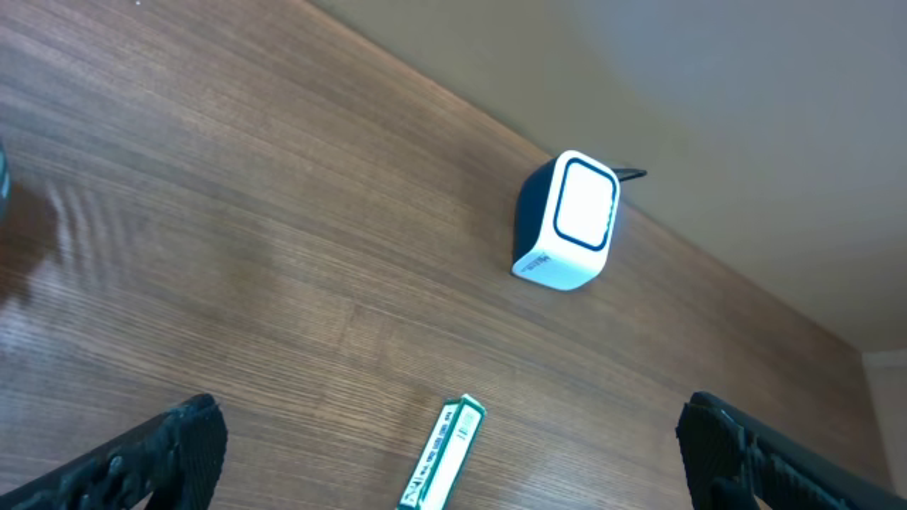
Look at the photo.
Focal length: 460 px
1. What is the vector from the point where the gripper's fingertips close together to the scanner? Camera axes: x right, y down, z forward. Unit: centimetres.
11.3, -6.9, 35.5
